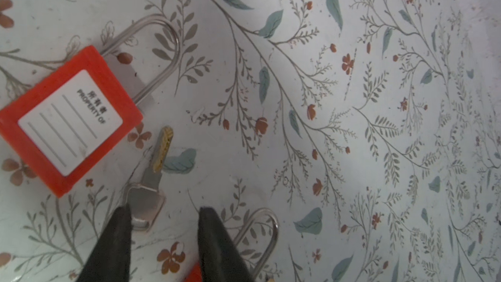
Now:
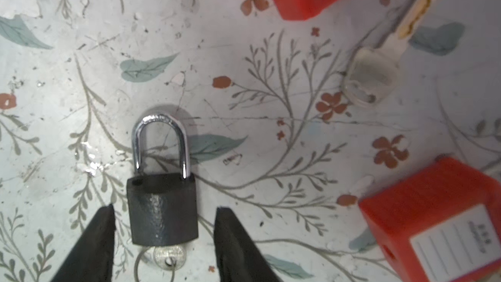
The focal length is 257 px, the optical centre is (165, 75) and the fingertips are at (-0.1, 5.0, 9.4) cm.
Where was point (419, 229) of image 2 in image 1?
out of view
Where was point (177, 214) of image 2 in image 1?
out of view
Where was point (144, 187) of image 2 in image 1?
out of view
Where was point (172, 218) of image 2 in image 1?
out of view
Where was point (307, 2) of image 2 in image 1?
[57, 185]
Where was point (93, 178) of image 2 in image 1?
out of view
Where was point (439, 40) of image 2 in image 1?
[183, 163]
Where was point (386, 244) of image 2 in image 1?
out of view
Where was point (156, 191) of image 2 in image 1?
out of view
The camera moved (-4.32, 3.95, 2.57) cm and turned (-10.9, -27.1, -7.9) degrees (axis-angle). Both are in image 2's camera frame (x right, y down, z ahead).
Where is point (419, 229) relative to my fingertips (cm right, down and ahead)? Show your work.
Same point in image 1: out of view, so can't triangulate
Depth ≈ 10.5 cm
Right of the camera ≈ 10.4 cm
Down from the camera ≈ 5.9 cm
Offset = (right, down, depth) − fingertips = (10.4, 5.9, 10.5) − (-0.1, 5.0, 9.4) = (10.5, 0.9, 1.1) cm
Between the fingers? no
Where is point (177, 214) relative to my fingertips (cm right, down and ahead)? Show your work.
Same point in image 1: out of view, so can't triangulate
Depth ≈ 11.5 cm
Right of the camera ≈ 0.5 cm
Down from the camera ≈ 5.8 cm
Offset = (right, down, depth) − fingertips = (0.5, 5.8, 11.5) − (-0.1, 5.0, 9.4) = (0.6, 0.8, 2.1) cm
Between the fingers? maybe
